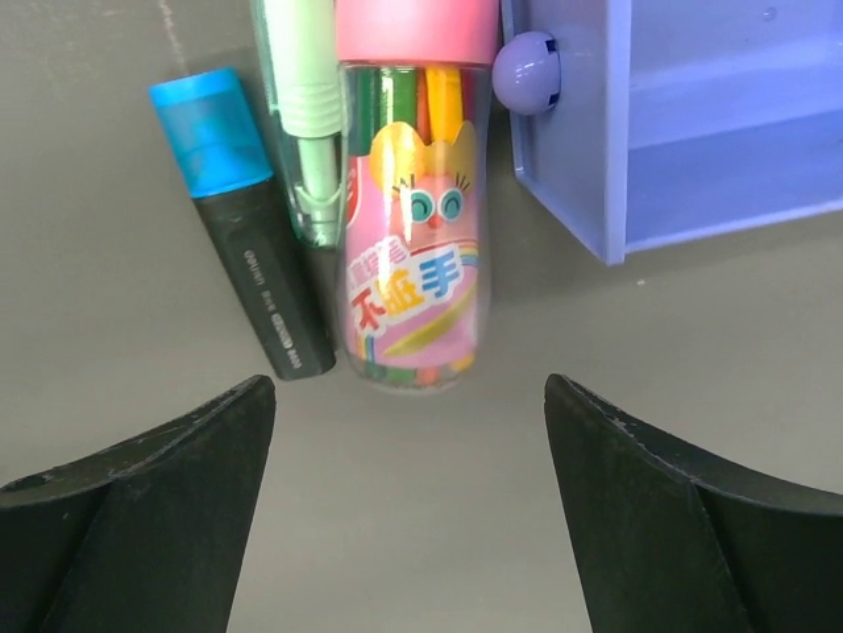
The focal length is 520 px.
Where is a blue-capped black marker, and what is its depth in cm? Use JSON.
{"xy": [203, 108], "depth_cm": 14.6}
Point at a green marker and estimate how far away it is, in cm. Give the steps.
Location: (399, 85)
Edges: (398, 69), (398, 120)
Size in the image = 120 − 69 = 51 px
Physical size ≈ 1.2 cm
Distance = focal length × physical size ÷ size in the image = 520 × 1.2 ÷ 51 = 12.2 cm
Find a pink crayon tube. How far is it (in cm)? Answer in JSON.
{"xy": [416, 58], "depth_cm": 12.6}
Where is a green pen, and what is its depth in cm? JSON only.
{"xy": [294, 29], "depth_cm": 14.1}
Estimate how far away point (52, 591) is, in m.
0.060
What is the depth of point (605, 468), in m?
0.103
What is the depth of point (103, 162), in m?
0.163
